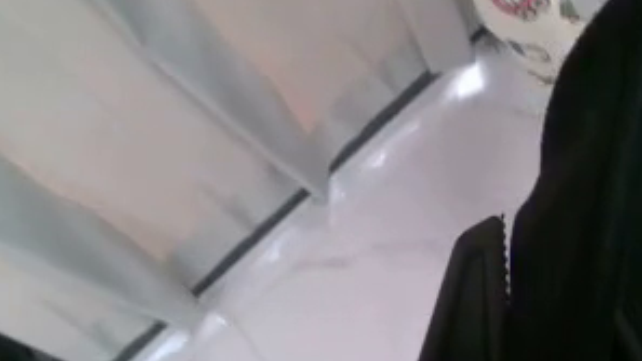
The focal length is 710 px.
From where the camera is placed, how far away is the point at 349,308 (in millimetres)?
1358

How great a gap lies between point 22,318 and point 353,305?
0.62m

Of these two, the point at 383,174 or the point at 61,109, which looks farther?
the point at 383,174

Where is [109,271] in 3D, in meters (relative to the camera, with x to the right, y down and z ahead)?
(-0.388, 0.177, 1.399)

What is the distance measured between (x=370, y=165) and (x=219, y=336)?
1.580 feet

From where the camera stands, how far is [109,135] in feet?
4.41

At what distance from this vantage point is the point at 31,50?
1.22 metres

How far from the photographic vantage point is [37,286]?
138.8cm

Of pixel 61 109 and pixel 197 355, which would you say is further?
pixel 197 355

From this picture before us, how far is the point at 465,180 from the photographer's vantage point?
1.40 meters

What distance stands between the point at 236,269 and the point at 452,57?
25.83 inches

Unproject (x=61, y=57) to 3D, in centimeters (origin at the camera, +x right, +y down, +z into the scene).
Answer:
(-40.5, -19.2, 124.8)

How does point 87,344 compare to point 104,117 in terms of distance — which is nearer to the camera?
point 104,117

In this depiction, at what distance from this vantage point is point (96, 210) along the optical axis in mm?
1401

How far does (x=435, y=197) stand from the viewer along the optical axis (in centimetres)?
140.8

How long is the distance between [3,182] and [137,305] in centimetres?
32.9

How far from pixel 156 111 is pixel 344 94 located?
38.6 cm

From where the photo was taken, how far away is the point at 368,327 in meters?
1.31

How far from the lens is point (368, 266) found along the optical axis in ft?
4.57

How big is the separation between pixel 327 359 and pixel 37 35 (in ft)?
2.37

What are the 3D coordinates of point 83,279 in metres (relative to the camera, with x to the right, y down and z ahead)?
(-0.424, 0.188, 1.365)
